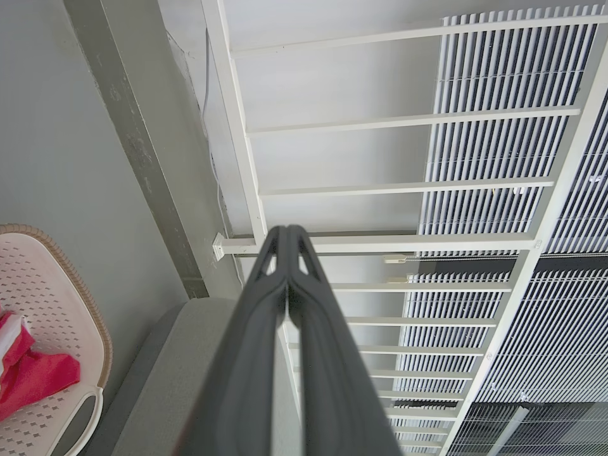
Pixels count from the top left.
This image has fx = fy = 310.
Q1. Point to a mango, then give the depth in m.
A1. I can't find the mango in this picture.

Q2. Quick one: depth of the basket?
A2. 0.395 metres.

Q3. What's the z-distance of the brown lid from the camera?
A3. This photo doesn't show any brown lid.

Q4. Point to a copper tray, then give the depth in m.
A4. I can't tell, because I don't see any copper tray.

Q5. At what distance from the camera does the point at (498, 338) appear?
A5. 1.132 metres.

